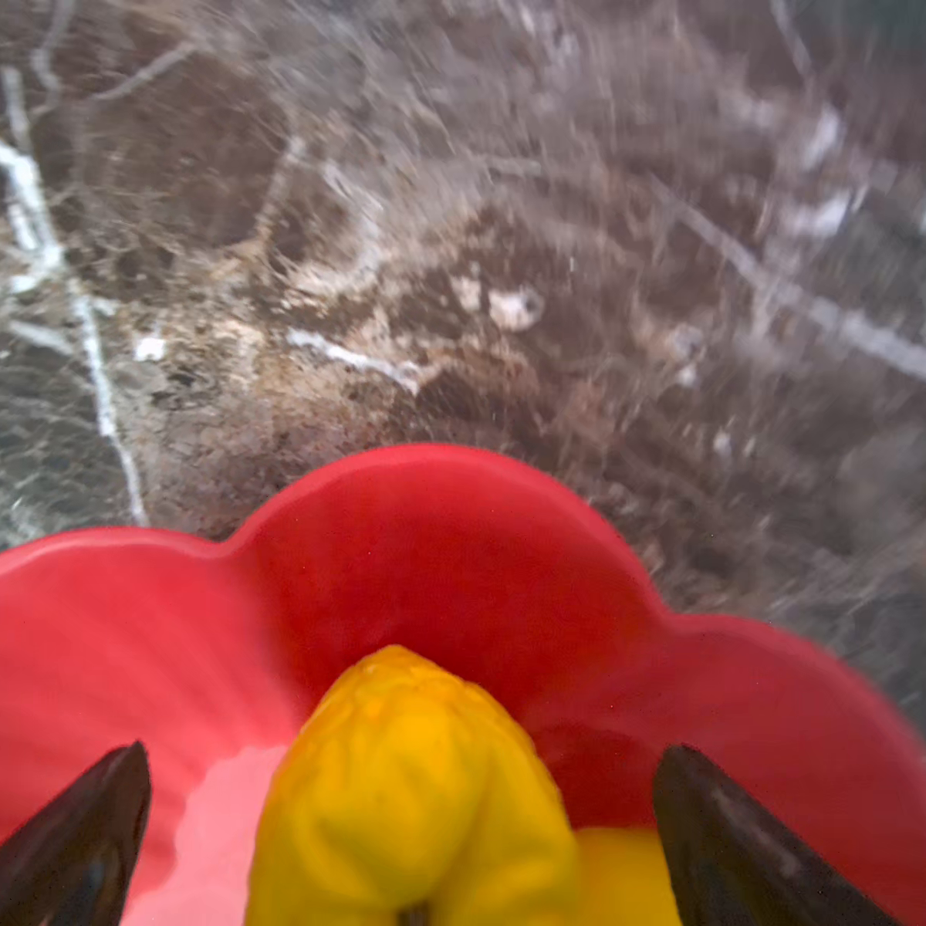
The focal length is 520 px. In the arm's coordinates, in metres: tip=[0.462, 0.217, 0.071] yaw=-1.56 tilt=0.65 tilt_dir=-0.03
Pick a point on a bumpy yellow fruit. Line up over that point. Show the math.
Bumpy yellow fruit: pixel (411, 815)
Going straight down, the gripper lands at: (392, 770)
Gap right in the picture ≈ 0.002 m
Gap up in the picture ≈ -0.002 m
Picture right, in the arm's axes = (cos(yaw), sin(yaw)) = (cos(-1.56), sin(-1.56)) = (0.011, -1.000)
Picture up, in the arm's axes = (-sin(yaw), cos(yaw)) = (1.000, 0.011)
Move = gap right × picture right + gap up × picture up = 0.002 × (0.011, -1.000) + (-0.002) × (1.000, 0.011) = (-0.002, -0.002) m
Target = tip + move = (0.462, 0.217) + (-0.002, -0.002) = (0.460, 0.215) m
Distance to move = √((-0.002)² + (-0.002)²) = 0.003 m
Already lined up (within 0.02 m)? 0.003 < 0.02, so yes
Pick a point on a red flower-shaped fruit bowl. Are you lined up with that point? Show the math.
Red flower-shaped fruit bowl: pixel (118, 634)
Going straight down, the gripper lands at: (392, 770)
Gap right in the picture ≈ -0.059 m
Gap up in the picture ≈ 0.021 m
Picture right, in the arm's axes = (cos(yaw), sin(yaw)) = (cos(-1.56), sin(-1.56)) = (0.011, -1.000)
Picture up, in the arm's axes = (-sin(yaw), cos(yaw)) = (1.000, 0.011)
Move = gap right × picture right + gap up × picture up = -0.059 × (0.011, -1.000) + 0.021 × (1.000, 0.011) = (0.020, 0.059) m
Target = tip + move = (0.462, 0.217) + (0.020, 0.059) = (0.482, 0.276) m
Distance to move = √(0.020² + 0.059²) = 0.062 m
Lined up (within 0.02 m)? 0.062 ≥ 0.02, so no
